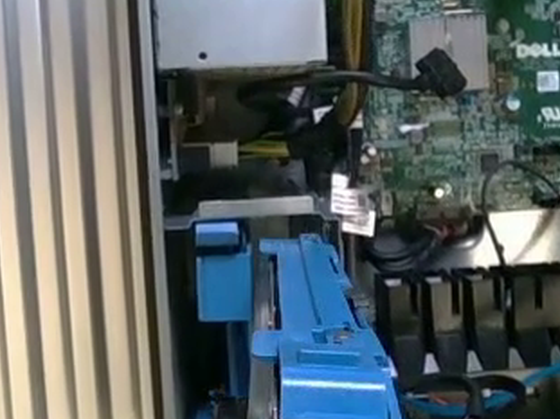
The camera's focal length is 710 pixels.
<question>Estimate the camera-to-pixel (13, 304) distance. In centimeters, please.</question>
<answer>Pixel (13, 304) sits 43.5 centimeters from the camera.</answer>
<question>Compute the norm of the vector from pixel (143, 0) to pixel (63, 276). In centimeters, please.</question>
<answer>The estimated distance from pixel (63, 276) to pixel (143, 0) is 23.5 centimeters.</answer>
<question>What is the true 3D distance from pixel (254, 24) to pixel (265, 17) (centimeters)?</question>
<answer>Measured point to point, pixel (254, 24) and pixel (265, 17) are 0.5 centimeters apart.</answer>
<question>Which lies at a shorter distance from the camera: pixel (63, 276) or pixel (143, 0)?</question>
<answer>Pixel (63, 276) and pixel (143, 0) differ in depth, and the closer of them is pixel (143, 0).</answer>
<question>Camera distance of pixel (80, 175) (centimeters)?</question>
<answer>In this image, the depth of pixel (80, 175) is roughly 42.7 centimeters.</answer>
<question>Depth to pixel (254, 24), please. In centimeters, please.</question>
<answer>Pixel (254, 24) has a depth from the camera of 25.6 centimeters.</answer>
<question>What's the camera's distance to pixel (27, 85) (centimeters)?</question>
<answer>Pixel (27, 85) sits 41.8 centimeters from the camera.</answer>
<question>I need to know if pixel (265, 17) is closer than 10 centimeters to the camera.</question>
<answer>No.</answer>
